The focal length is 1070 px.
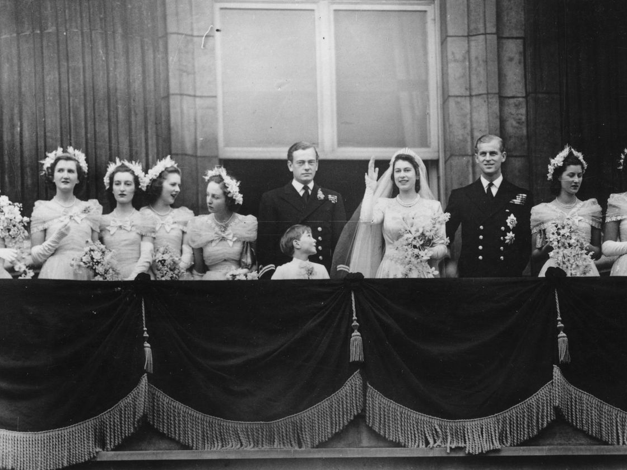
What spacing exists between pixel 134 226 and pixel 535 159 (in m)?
3.33

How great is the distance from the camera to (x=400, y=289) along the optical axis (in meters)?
7.47

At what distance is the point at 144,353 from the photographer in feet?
24.0

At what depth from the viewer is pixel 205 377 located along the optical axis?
289 inches

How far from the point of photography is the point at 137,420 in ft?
23.7

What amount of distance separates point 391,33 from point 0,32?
322cm

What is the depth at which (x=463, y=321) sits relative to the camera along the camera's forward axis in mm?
7449

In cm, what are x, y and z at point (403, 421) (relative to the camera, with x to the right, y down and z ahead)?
(61, 127, 729)

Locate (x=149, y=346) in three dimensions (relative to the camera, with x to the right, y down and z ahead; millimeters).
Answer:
(-1119, 762, 7336)

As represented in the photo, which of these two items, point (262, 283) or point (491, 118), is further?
point (491, 118)

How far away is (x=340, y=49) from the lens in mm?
9039

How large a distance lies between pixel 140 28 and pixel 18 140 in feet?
4.46

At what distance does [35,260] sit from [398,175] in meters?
2.83

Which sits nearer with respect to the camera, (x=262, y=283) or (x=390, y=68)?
(x=262, y=283)

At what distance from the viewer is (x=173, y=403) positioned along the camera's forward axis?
727 centimetres

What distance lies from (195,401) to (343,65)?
10.7 feet

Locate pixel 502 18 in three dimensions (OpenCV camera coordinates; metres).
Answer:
(1.61, -1.85, 9.15)

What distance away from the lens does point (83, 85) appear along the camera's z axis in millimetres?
8734

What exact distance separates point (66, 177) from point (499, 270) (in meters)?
3.41

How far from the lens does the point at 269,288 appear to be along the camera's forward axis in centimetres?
747
